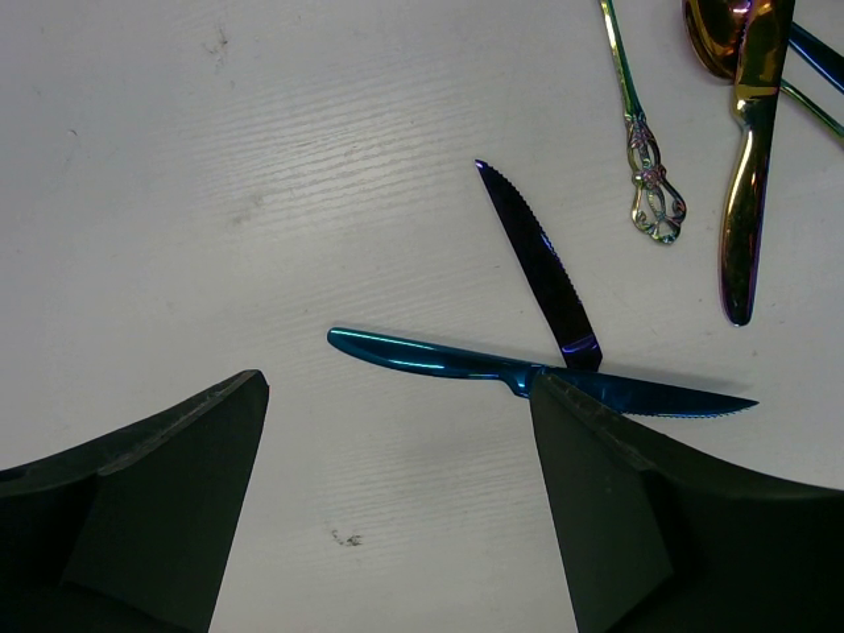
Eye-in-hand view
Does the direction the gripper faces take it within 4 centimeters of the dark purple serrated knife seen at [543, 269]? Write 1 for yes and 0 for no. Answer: 0
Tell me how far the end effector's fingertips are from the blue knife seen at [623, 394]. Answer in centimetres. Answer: 15.7 centimeters
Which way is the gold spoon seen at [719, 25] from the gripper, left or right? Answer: right
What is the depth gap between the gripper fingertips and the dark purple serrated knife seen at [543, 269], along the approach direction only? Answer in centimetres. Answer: 10.5 centimeters
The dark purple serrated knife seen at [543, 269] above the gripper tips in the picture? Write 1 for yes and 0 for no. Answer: 1
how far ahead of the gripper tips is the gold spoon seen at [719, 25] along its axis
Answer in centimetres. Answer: 17.4 centimeters
